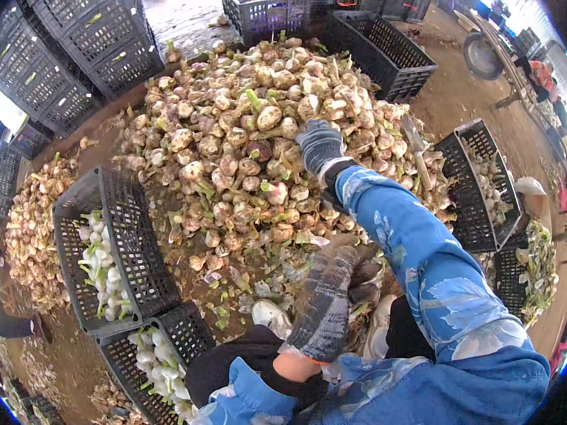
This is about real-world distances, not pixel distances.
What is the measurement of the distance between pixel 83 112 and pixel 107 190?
647 mm

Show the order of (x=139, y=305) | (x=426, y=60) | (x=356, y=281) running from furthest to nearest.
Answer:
1. (x=426, y=60)
2. (x=139, y=305)
3. (x=356, y=281)

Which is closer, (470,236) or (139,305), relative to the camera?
(139,305)

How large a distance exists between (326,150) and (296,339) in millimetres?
325

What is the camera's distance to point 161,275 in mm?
576

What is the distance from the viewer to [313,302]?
185 mm

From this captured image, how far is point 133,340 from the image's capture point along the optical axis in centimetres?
48.7

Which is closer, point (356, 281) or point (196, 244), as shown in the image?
point (356, 281)

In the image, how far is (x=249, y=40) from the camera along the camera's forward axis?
0.653 m

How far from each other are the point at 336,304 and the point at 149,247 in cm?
61.9

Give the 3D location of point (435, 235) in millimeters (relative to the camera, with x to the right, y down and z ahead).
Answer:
(159, 25, 186)

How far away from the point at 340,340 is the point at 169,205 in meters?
0.648

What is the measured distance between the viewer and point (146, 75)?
25.04 inches

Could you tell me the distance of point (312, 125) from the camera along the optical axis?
41.0 centimetres

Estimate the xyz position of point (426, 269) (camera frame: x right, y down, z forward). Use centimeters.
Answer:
(15.0, 6.0, 18.7)

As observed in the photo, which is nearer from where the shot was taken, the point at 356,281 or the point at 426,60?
the point at 356,281

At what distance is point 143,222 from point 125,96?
2.002ft

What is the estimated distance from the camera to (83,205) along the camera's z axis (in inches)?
19.78

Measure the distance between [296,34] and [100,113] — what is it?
1.003m

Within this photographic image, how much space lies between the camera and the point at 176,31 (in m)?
0.767

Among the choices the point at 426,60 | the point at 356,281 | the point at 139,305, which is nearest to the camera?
the point at 356,281

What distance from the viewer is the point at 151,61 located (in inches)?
23.33

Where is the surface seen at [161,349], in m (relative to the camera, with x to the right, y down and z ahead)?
(-0.358, 0.417, 0.478)
